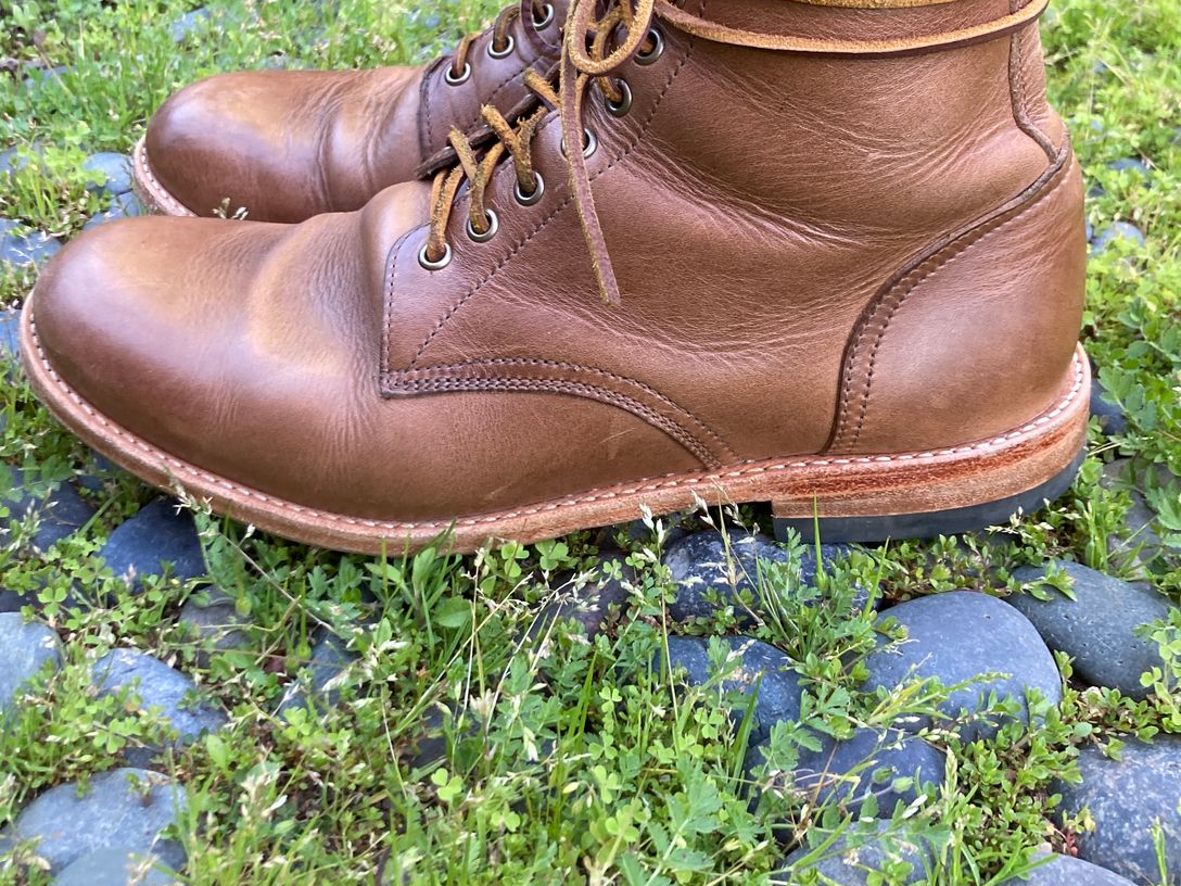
What would the rubber outsole near (664, 494) measure tip to tip?
(A) 0.603 metres
(B) 1.216 metres
(C) 0.299 metres
Answer: (C) 0.299 metres
